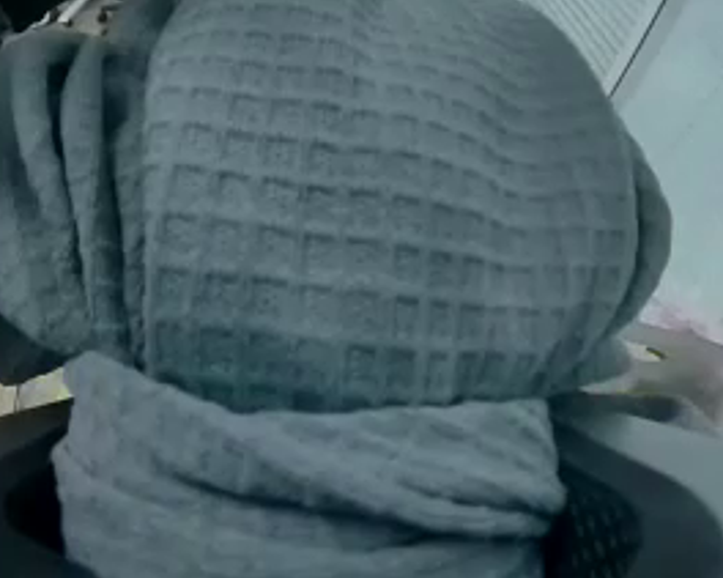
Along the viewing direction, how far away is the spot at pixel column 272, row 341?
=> About 2.6 inches
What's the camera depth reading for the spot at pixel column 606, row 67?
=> About 26.2 inches
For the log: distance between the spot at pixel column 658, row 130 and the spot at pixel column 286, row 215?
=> About 29.7 inches
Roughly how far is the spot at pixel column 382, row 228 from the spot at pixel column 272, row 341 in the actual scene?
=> About 1.0 inches
